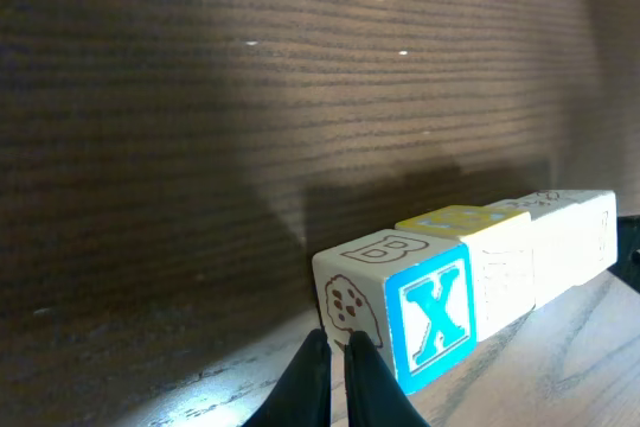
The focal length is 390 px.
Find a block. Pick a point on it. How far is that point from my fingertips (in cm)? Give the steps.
Where the fingertips would meet: at (335, 350), depth ≈ 9.5 cm
Block: at (392, 276), depth ≈ 8.4 cm
Forward = object depth - fingertip depth = 8.4 - 9.5 = -1.1 cm
Right of the fingertips ≈ 1.3 cm
Down from the fingertips ≈ -2.0 cm
Total distance = sqrt(forward^2 + right^2 + down^2) = sqrt((-1.1)^2 + 1.3^2 + (-2.0)^2) = 2.6 cm
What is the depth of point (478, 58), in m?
0.14
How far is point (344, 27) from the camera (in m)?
0.11
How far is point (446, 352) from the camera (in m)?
0.09
